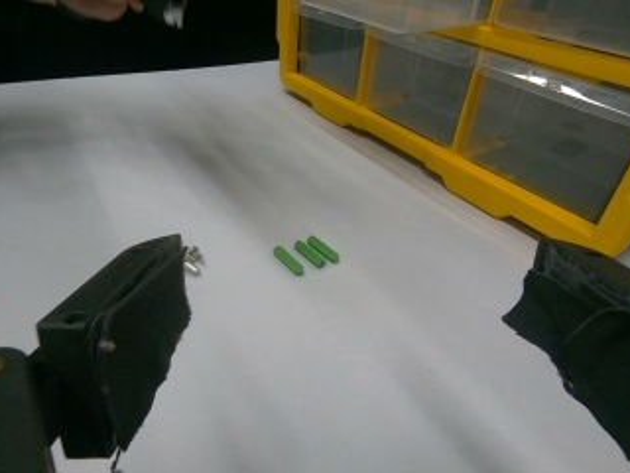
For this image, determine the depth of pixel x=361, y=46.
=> About 39.8 centimeters from the camera.
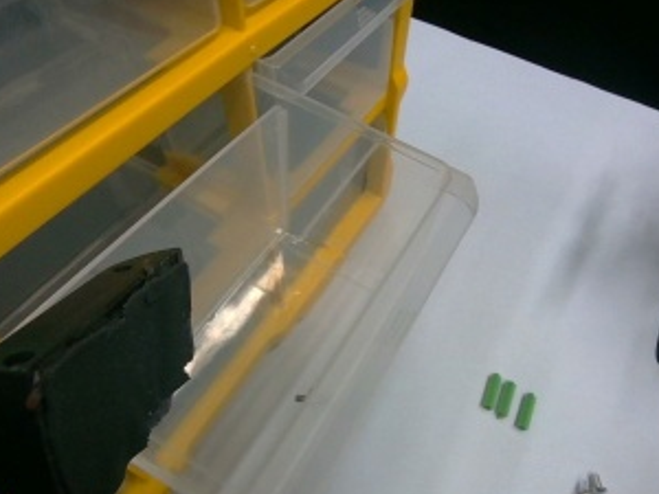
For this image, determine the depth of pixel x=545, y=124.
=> About 47.1 centimeters from the camera.
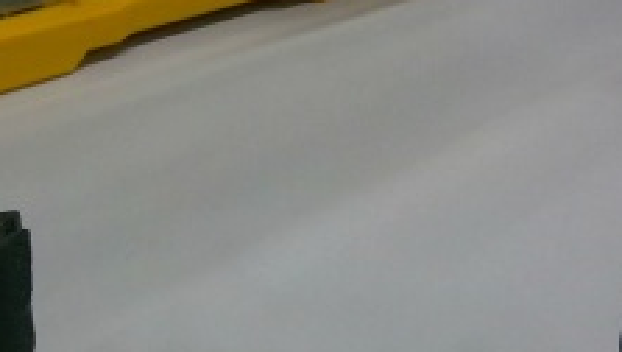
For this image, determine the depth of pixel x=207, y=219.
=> About 19.9 centimeters from the camera.
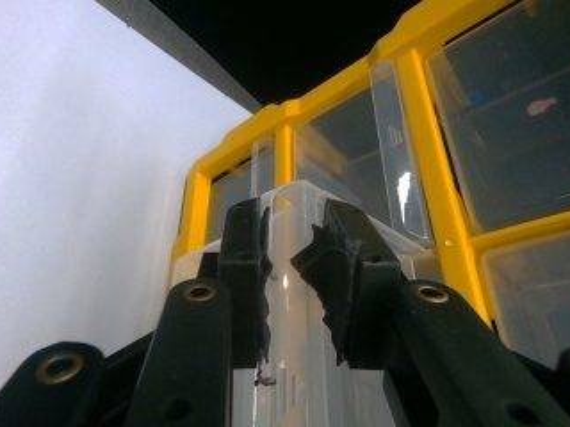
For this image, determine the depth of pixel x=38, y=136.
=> About 25.3 centimeters from the camera.
